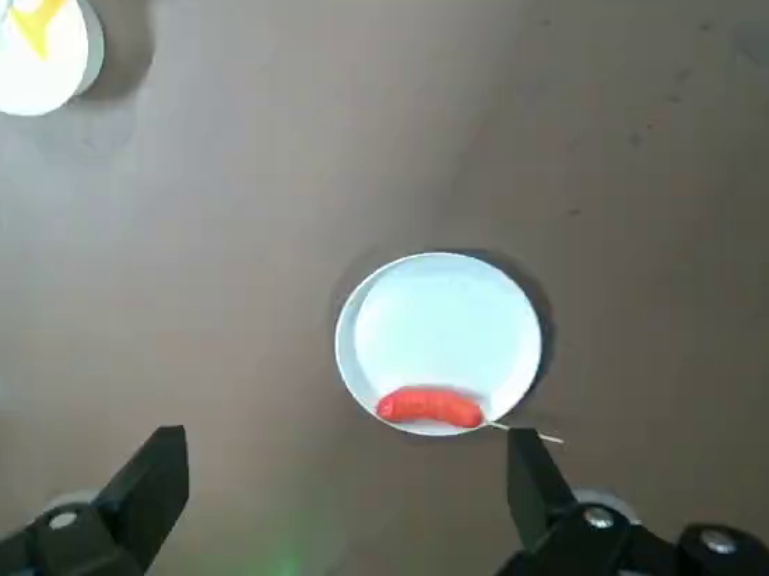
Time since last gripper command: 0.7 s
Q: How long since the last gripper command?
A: 0.7 s
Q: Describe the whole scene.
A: A white round plate sits on a brownish surface, holding a red sausage-like item with a thin stick poking out over the rim. Two black gripper fingers reach in from the bottom corners. Part of another white round object with a yellow patch shows at the top left.
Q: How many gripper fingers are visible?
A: Two
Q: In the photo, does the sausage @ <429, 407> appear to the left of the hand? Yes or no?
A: no
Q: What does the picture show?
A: It shows a robot gripper's view of a tabletop with a red sausage-like item on a stick resting on a white dish.
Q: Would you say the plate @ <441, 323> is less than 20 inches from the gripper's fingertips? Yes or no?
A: yes
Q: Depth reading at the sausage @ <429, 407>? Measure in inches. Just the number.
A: 19.5
